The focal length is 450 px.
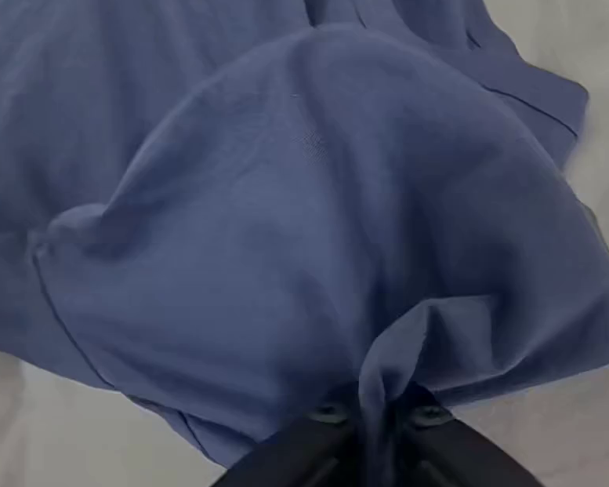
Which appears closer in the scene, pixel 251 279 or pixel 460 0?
pixel 251 279

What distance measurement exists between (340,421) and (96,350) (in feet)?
0.306

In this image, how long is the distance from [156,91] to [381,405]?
17.0 centimetres

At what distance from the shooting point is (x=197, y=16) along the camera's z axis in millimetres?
206

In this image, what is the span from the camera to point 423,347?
0.114 metres

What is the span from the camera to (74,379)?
0.152m

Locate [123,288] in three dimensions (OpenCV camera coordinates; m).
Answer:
(-0.059, 0.016, 0.140)

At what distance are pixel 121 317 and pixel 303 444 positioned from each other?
0.080 m

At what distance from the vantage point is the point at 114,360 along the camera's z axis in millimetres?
141

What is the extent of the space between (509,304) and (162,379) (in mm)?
107

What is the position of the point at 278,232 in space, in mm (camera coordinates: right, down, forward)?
(-7, -3, 125)

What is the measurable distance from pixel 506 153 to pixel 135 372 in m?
0.132

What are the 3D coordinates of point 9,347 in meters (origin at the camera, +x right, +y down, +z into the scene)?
(-0.127, 0.047, 0.163)

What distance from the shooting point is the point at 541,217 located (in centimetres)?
10.8

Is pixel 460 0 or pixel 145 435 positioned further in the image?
pixel 460 0

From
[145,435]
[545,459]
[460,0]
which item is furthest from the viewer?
[460,0]

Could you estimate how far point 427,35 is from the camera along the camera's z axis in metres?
0.166

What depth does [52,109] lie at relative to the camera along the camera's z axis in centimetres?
20.9

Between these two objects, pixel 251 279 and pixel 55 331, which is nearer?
pixel 251 279

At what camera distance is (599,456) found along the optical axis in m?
0.098

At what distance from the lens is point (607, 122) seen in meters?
0.134

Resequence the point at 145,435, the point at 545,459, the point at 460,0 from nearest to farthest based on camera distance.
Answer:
1. the point at 545,459
2. the point at 145,435
3. the point at 460,0

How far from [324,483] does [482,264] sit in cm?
7.3
